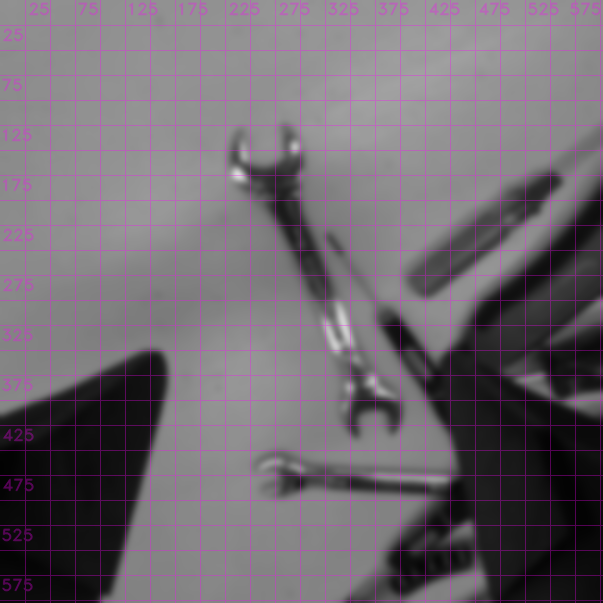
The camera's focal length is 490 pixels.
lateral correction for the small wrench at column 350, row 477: right
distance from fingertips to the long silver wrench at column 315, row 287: 0.096 metres
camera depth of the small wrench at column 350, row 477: 0.271 metres
